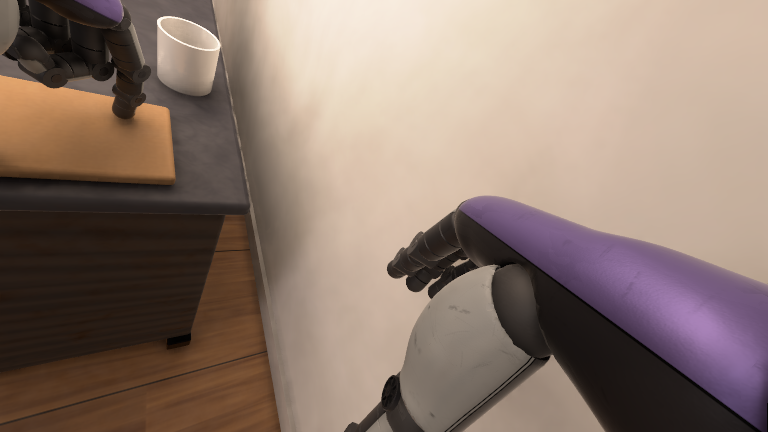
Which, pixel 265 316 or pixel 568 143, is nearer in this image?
pixel 568 143

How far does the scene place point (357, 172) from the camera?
61.9cm

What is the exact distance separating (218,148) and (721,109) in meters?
0.615

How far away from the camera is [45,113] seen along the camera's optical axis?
1.163 feet

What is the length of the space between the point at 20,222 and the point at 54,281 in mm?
171

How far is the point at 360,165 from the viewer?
61.0 cm

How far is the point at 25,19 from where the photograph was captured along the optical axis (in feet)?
1.013

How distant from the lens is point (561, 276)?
99 millimetres

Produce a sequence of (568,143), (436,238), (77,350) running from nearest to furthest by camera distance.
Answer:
(436,238), (568,143), (77,350)

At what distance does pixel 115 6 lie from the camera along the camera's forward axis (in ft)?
0.917

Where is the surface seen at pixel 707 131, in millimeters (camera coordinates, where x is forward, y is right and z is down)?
(230, 263, -69)

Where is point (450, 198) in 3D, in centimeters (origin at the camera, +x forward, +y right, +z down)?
(42.6, 10.0, -2.6)

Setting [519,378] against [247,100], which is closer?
[519,378]

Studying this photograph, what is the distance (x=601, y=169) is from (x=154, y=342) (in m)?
1.165

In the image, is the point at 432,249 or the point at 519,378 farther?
the point at 432,249

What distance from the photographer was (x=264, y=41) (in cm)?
115.8

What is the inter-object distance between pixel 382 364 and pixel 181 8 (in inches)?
37.25

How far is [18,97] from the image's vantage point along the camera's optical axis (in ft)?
1.145

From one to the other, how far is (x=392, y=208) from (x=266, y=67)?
0.966m

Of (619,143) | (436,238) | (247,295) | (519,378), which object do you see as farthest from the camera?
(247,295)

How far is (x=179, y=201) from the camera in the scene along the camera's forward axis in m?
0.397

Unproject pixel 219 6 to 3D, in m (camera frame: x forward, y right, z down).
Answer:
(1.979, -1.148, -1.463)

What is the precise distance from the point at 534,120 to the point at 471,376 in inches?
12.39
